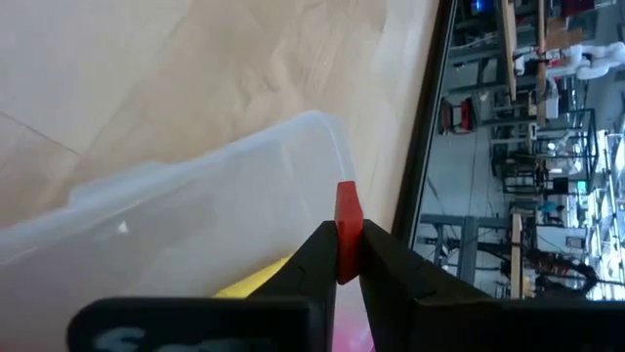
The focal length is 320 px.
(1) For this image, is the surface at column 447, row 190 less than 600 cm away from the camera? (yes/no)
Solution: Yes
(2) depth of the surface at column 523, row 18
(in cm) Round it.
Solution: Around 315 cm.
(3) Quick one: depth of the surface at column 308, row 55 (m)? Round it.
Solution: The camera is 0.20 m from the surface at column 308, row 55.
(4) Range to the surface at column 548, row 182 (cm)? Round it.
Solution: It's about 385 cm away.
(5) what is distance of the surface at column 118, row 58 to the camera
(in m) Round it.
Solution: Depth: 0.11 m.
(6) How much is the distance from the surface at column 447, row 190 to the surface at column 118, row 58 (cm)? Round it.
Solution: Looks like 382 cm.
